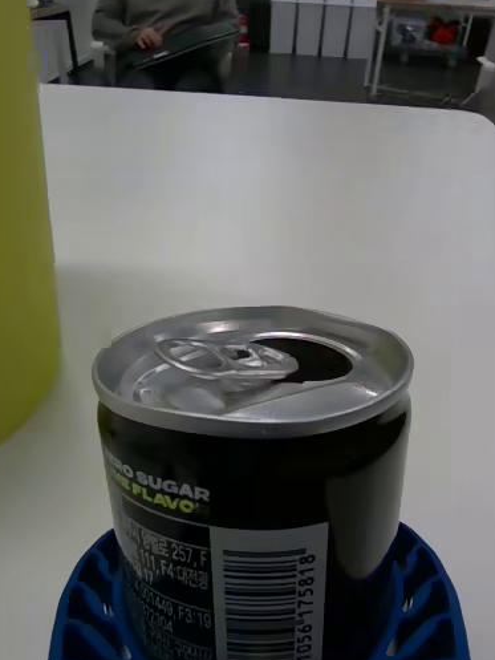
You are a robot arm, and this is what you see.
How far does the camera sit from the spot at (220, 55) in centimeters? The spot at (220, 55) has a depth from the camera of 208.7cm.
So how far away from us is the spot at (255, 77) in this picture in centimeters? The spot at (255, 77) is at a depth of 445.0cm.
In this picture, how far from the camera is the spot at (1, 245) in centimeters? The estimated depth of the spot at (1, 245) from the camera is 19.6cm.
Would the spot at (258, 73) be more than 900cm from the camera in this shot? Return a boolean. false
I'd like the distance from the camera to the spot at (65, 408). I need it in centimeters. The distance between the camera and the spot at (65, 408) comes out to 25.3cm.
Depth check: which is nearer the camera, the spot at (376, 248) or the spot at (21, 567)? In the comparison between the spot at (376, 248) and the spot at (21, 567), the closer to the camera is the spot at (21, 567).
